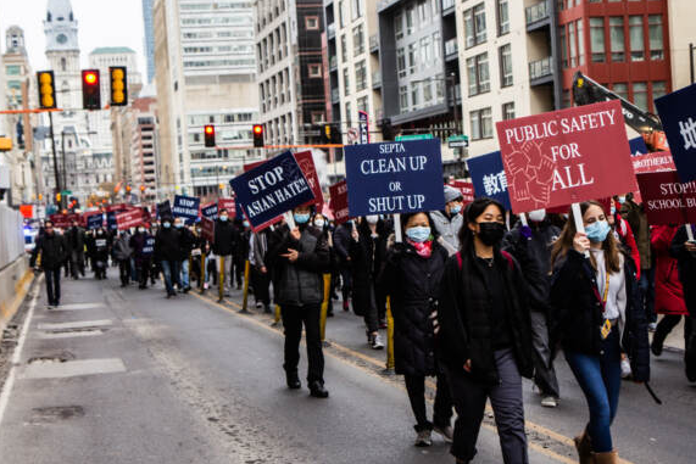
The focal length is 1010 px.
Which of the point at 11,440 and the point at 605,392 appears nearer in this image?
the point at 605,392

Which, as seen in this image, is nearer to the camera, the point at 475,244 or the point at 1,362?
the point at 475,244

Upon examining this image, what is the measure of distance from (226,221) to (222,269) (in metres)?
3.45

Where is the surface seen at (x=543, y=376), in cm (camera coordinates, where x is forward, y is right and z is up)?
(862, 166, -123)

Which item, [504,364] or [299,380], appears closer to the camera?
[504,364]

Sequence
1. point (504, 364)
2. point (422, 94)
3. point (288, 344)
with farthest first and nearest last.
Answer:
point (422, 94) → point (288, 344) → point (504, 364)

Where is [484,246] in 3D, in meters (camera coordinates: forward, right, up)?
(6.31, 0.85, -0.09)

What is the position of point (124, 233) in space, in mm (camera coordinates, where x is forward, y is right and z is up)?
(33575, -7379, -37)

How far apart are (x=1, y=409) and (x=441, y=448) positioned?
5024 mm

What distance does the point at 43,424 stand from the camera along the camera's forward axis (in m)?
9.63

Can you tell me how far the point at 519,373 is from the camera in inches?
246

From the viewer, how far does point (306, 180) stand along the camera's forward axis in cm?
1136

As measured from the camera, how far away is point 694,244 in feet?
30.8

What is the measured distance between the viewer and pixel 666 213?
10053 mm

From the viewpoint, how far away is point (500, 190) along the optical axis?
42.5 ft

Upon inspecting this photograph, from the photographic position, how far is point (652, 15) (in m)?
48.0

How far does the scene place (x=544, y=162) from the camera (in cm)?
695

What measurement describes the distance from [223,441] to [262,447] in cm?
44

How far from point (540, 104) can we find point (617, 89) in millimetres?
5148

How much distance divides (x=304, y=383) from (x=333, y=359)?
1735 millimetres

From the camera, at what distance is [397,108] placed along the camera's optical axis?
71373mm

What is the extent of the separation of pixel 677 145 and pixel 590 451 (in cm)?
211

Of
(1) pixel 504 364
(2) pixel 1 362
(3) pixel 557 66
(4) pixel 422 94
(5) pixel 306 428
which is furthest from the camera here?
(4) pixel 422 94
